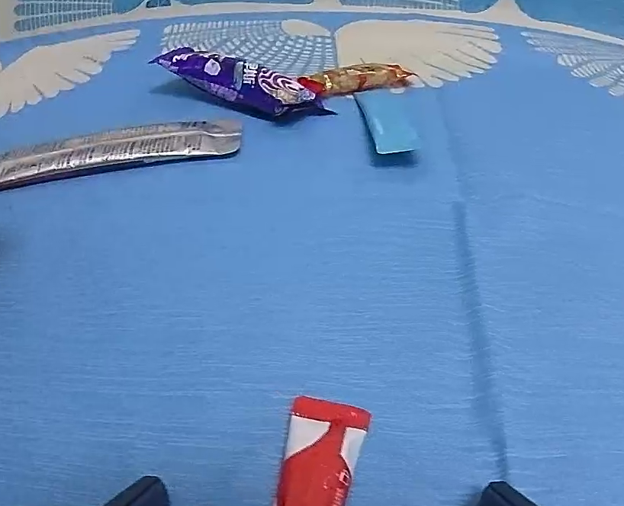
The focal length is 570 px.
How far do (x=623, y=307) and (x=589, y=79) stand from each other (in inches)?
9.83

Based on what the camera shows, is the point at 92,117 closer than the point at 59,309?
No

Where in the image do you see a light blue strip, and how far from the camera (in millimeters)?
(389,124), 300 millimeters

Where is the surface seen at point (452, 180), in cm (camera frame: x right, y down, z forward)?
(6.6, -3.6, 26.6)

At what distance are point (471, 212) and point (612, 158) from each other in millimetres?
112

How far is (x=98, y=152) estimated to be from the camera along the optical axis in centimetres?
29.6

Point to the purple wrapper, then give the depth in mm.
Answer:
(237,81), 326 mm

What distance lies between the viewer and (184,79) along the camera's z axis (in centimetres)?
37.6

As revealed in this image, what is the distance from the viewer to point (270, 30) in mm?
442

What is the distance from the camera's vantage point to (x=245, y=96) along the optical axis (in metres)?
0.324

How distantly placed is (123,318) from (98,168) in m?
0.123

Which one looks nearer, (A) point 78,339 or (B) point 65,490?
(B) point 65,490

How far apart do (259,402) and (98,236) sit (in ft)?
0.400

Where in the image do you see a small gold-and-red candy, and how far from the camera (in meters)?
[359,77], 0.345 meters

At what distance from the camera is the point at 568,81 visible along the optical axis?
37.2cm

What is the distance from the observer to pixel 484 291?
0.679ft

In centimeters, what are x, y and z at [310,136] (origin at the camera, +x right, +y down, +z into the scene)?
(-0.1, -6.2, 30.2)

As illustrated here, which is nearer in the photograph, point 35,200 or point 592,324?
point 592,324

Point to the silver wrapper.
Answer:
[107,153]

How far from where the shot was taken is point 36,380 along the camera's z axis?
18.2cm

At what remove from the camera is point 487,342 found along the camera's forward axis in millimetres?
187
